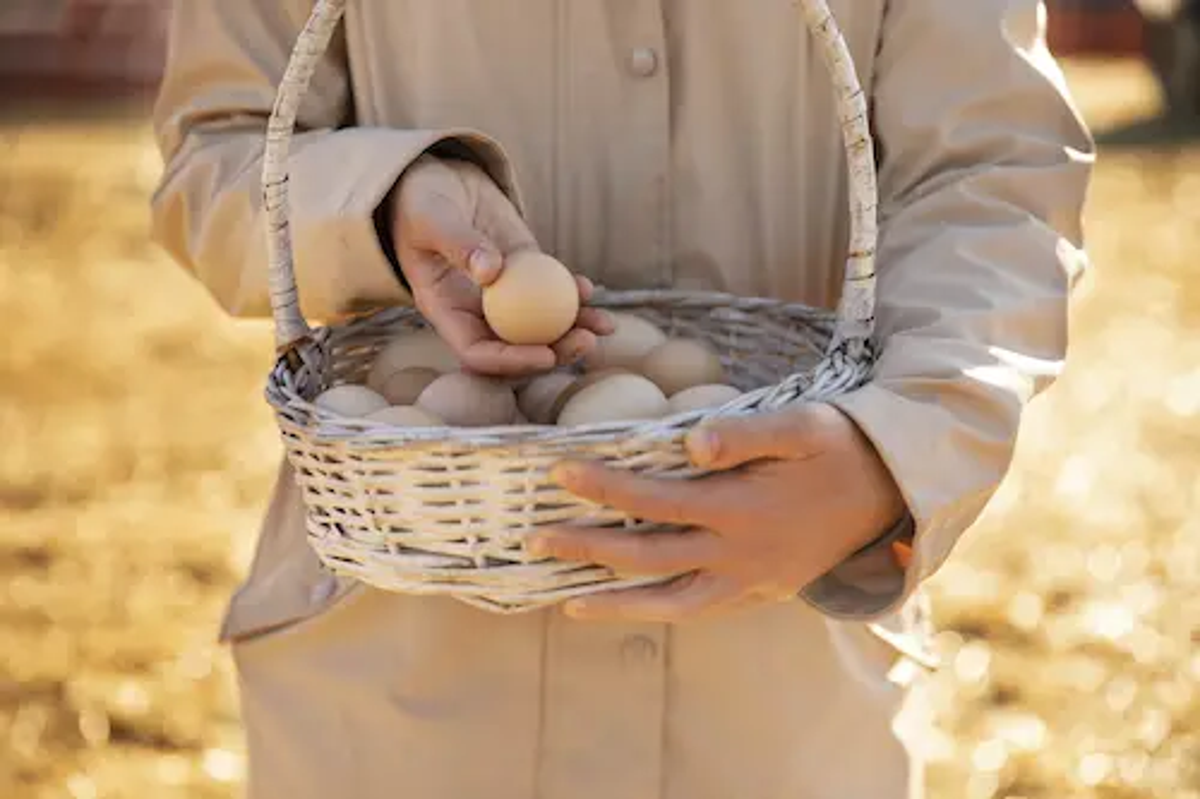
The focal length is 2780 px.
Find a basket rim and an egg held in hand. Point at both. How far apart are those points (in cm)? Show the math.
Basket rim: pixel (531, 433), depth ≈ 133.0 cm
Egg held in hand: pixel (531, 301), depth ≈ 145.1 cm
Offset across the image ≈ 6.7 cm
Depth offset = 145.1 - 133.0 = 12.1 cm
Straight-line distance = sqrt(offset across the image^2 + depth offset^2) = sqrt(6.7^2 + 12.1^2) = 13.8 cm
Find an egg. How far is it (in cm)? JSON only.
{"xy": [615, 401], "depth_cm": 146.5}
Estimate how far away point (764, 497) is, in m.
1.351
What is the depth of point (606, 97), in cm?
157.6
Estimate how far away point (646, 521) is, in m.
1.358
